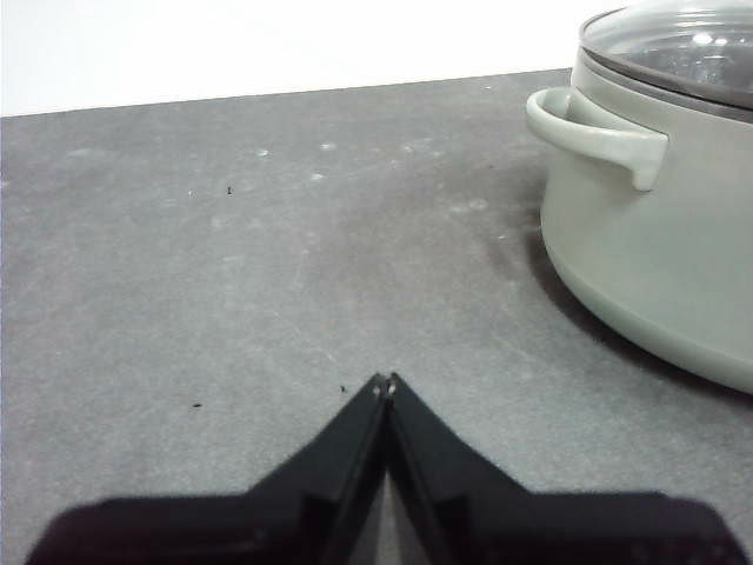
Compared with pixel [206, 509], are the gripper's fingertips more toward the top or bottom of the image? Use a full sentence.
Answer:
The gripper's fingertips are closer to the top edge than pixel [206, 509].
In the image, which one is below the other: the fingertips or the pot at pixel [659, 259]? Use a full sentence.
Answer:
The fingertips appear below the pot at pixel [659, 259] in the image.
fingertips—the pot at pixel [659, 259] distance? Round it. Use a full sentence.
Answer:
The separation between the fingertips and the pot at pixel [659, 259] measures 16 cm.
